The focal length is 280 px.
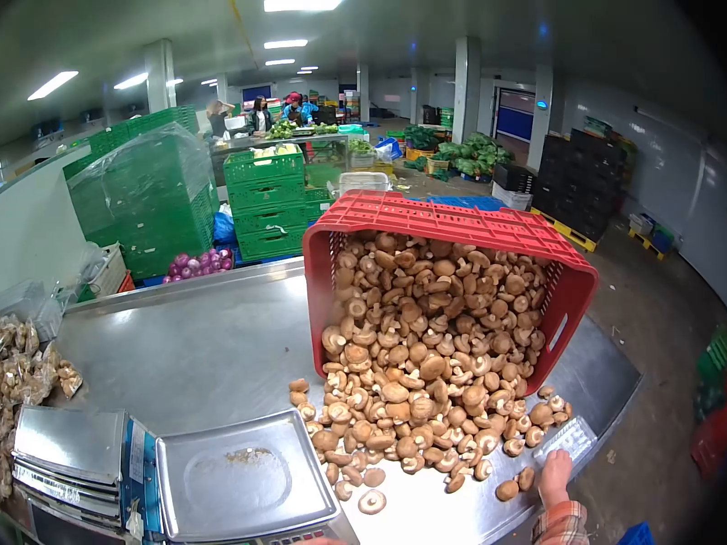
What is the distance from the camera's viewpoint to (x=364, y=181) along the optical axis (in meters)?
2.454

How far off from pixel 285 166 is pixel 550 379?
198.8cm

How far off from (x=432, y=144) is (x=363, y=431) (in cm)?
527.7

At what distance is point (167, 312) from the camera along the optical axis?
79.1 cm

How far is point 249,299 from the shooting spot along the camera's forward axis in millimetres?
867

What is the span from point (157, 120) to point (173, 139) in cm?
19.6

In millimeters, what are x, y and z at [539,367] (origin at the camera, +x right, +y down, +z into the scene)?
(460, 243, 590)

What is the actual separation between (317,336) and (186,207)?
185.4cm

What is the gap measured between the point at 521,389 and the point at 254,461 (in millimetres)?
645

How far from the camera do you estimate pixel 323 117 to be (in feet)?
19.212

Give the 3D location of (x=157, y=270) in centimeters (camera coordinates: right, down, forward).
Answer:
(-183.7, -2.3, 201.9)

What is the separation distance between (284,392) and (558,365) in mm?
826

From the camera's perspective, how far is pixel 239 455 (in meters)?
0.412

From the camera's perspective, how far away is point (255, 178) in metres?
1.830

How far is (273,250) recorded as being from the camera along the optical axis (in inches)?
81.27

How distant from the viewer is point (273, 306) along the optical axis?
855mm

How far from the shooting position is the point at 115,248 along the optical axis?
1.560 m

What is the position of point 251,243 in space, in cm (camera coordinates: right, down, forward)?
(-84.6, -22.2, 200.6)
